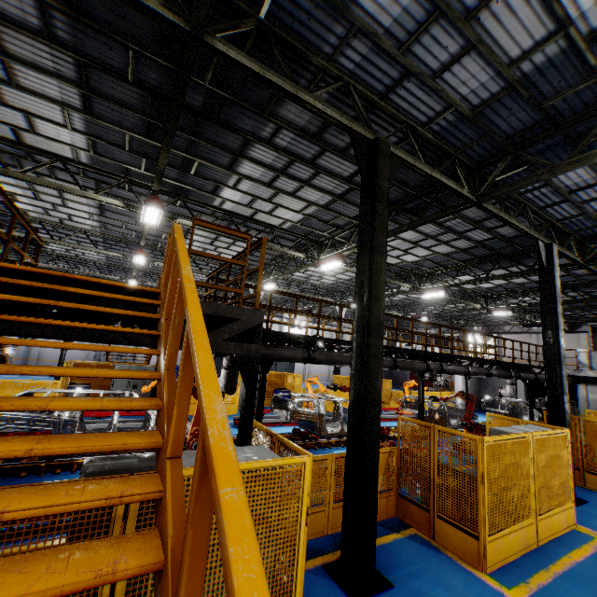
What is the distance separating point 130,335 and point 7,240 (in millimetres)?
3070

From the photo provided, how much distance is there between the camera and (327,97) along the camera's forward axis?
6.68m

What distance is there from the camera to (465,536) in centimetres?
564

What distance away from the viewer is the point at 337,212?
39.0 ft

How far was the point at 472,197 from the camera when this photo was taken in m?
8.12

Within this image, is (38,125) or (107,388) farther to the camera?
(107,388)

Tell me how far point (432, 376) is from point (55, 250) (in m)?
25.0

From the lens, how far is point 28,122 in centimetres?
827

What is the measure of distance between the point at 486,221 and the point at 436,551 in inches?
425

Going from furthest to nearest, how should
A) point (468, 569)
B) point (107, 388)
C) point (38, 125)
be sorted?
1. point (107, 388)
2. point (38, 125)
3. point (468, 569)

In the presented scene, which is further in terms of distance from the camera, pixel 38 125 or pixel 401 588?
pixel 38 125

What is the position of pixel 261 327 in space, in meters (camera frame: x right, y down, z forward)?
(-0.64, 0.51, 5.21)

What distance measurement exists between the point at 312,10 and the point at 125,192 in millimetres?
9885

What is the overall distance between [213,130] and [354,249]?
6.88m

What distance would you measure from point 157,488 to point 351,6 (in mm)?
6948

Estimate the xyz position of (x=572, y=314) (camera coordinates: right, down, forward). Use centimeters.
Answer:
(2419, 144, 2638)

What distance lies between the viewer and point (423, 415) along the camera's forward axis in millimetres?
12953

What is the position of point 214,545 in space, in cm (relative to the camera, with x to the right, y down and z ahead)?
(-90, 263, 318)

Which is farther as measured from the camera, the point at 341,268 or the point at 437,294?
the point at 437,294

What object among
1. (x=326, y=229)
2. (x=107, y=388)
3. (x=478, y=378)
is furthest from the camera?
(x=478, y=378)

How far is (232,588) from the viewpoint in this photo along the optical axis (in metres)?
0.85

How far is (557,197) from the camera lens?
31.4 feet

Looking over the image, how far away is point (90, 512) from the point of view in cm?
269
